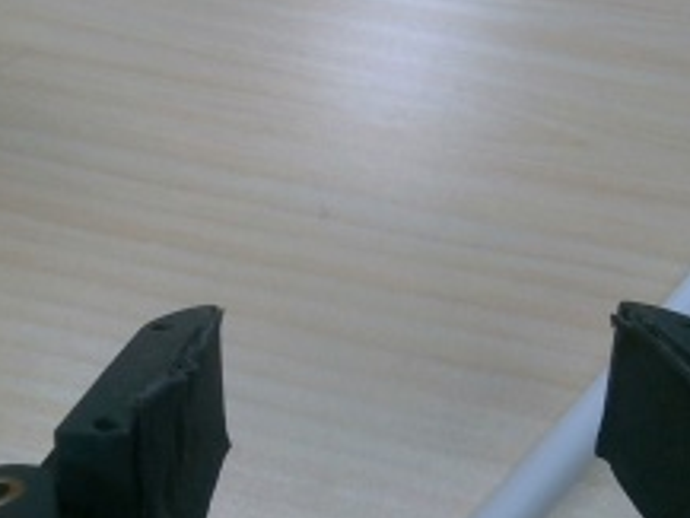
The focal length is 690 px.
pixel of the untouched white plastic tube: x=545, y=484
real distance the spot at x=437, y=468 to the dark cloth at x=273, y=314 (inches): not in this picture
